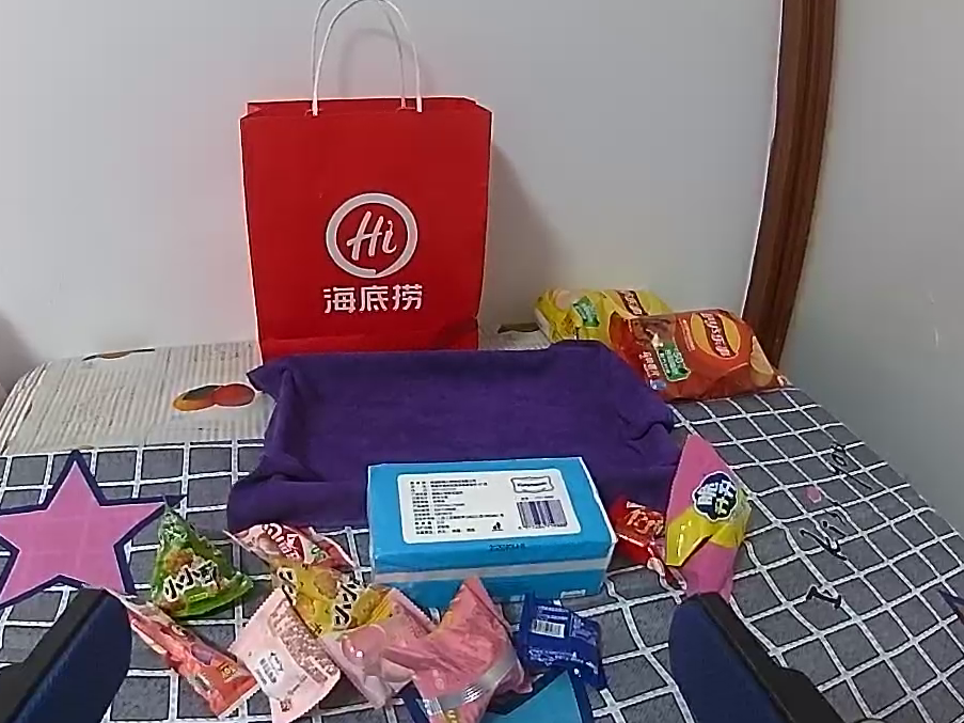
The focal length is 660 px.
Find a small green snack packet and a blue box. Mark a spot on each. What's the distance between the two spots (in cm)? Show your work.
Small green snack packet: pixel (194, 581), depth ≈ 40.8 cm
Blue box: pixel (520, 523), depth ≈ 41.1 cm
Offset in the image plane ≈ 21.6 cm
Depth offset = 41.1 - 40.8 = 0.3 cm
Straight-line distance = sqrt(offset in the image plane^2 + depth offset^2) = sqrt(21.6^2 + 0.3^2) = 21.6 cm
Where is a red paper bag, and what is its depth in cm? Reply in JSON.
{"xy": [366, 195], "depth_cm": 57.1}
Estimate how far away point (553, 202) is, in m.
0.743
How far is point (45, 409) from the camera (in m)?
0.615
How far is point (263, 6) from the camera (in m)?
0.565
